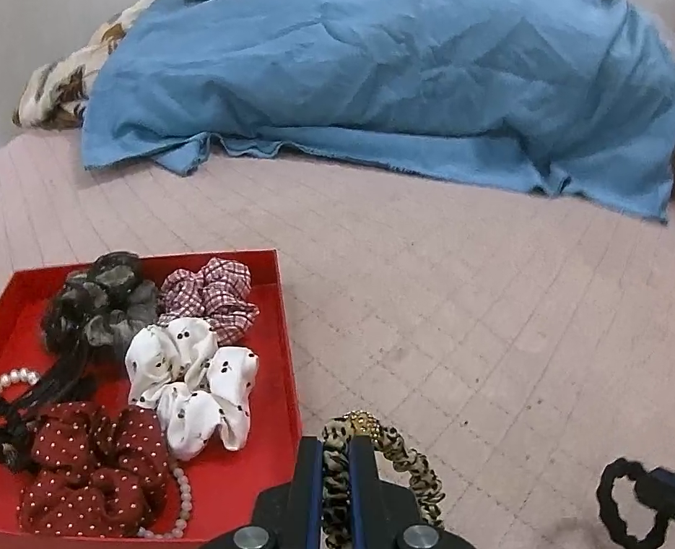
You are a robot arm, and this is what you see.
the surface at (131, 134) z distance from camera (meters): 0.590
camera-nearest of the surface at (136, 222) and the surface at (652, 23): surface at (136, 222)
the surface at (221, 113) depth (meters): 0.599
